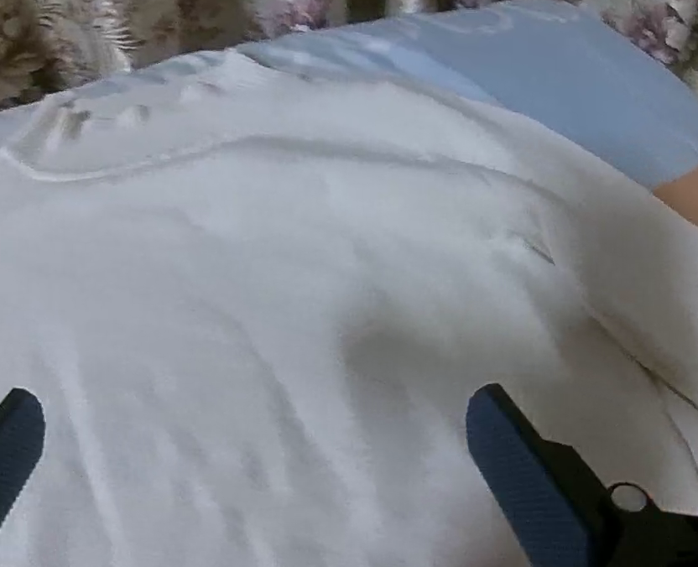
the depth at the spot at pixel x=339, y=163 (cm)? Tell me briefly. 26.5cm from the camera.
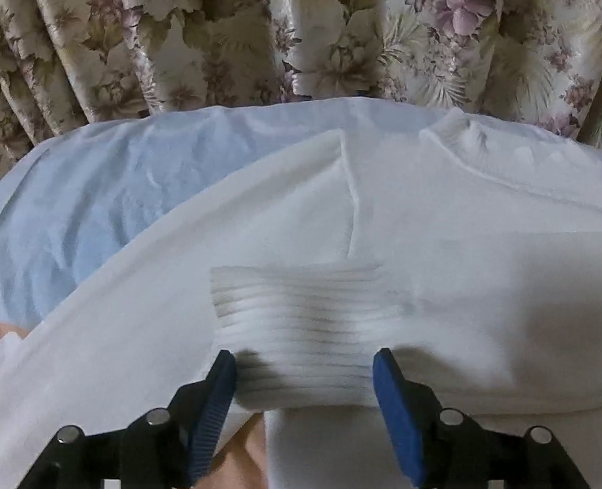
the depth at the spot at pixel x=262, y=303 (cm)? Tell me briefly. 13.0cm from the camera.
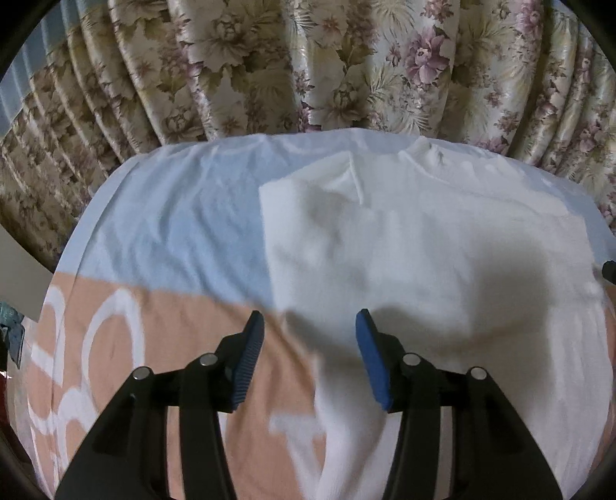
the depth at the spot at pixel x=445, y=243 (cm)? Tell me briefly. 17.4cm from the camera.
